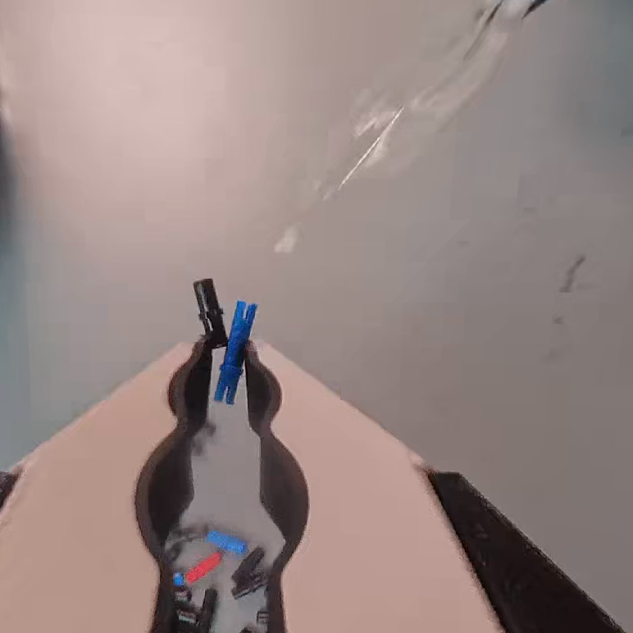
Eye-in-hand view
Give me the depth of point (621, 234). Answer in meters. 0.276 m.
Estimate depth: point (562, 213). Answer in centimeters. 28.0 cm.
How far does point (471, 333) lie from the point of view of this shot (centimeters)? 26.8 cm.
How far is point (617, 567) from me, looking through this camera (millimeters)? 238 mm.
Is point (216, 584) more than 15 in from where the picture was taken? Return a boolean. False
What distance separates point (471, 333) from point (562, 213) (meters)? 0.058 m.
